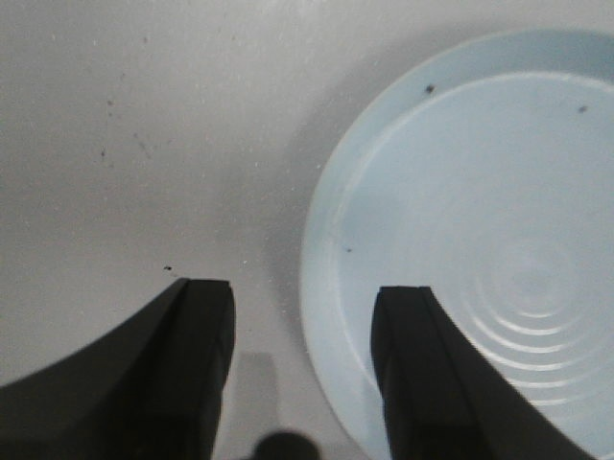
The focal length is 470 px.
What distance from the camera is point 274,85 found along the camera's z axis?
190 millimetres

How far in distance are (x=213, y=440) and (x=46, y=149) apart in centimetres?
14.8

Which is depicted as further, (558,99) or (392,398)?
(558,99)

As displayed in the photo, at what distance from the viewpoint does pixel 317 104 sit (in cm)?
19.0

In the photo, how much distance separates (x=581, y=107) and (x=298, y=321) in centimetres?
14.2

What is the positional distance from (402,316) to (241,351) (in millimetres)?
107

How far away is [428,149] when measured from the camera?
18.9cm

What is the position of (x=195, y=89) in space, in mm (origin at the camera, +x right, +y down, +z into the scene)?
(-45, -48, 190)

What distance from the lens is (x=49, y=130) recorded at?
0.191m

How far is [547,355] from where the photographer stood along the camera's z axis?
7.41 inches

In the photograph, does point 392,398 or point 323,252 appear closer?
point 392,398

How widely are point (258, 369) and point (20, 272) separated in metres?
0.104

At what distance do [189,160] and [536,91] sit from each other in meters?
0.142

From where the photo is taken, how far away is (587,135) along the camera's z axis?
0.619ft

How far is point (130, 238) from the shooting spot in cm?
19.1

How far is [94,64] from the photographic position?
0.191 m

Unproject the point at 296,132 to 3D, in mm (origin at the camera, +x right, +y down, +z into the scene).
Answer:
(-4, -31, 190)

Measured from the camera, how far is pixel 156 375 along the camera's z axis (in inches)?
3.21

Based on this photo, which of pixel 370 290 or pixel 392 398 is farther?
pixel 370 290

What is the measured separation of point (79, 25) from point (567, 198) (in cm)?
20.7

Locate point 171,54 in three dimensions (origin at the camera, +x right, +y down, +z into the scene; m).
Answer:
(-0.055, -0.062, 0.191)
